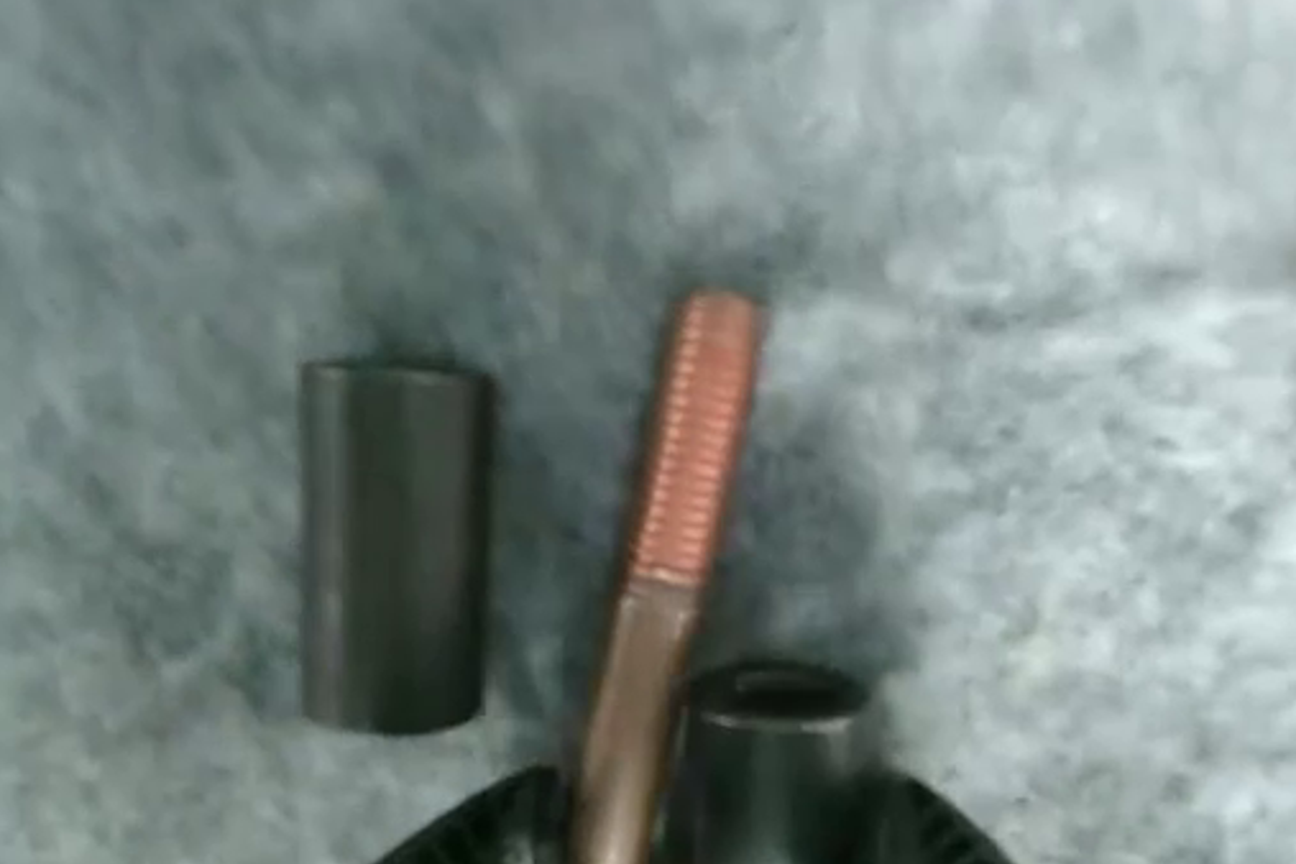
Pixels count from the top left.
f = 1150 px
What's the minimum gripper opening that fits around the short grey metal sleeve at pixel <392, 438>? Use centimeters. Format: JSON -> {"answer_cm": 1.7}
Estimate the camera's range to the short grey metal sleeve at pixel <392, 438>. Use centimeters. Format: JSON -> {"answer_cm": 10.2}
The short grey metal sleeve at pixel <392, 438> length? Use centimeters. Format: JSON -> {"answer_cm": 3.3}
